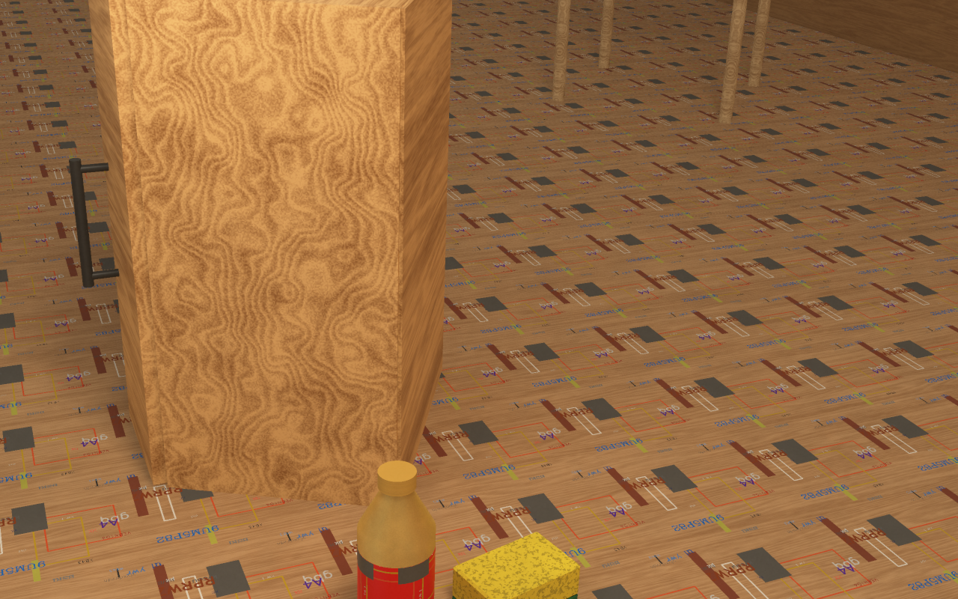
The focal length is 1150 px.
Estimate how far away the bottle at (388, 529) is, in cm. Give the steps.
Real span: about 6.0 cm
Endpoints: (357, 529), (435, 529)
Span in the image = 435 - 357 = 78 px
Depth = focal length * real span / span in the image = 1150 * 6.0 / 78 = 88.5 cm
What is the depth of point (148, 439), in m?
1.12
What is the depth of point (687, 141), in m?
2.35
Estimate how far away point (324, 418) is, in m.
1.09
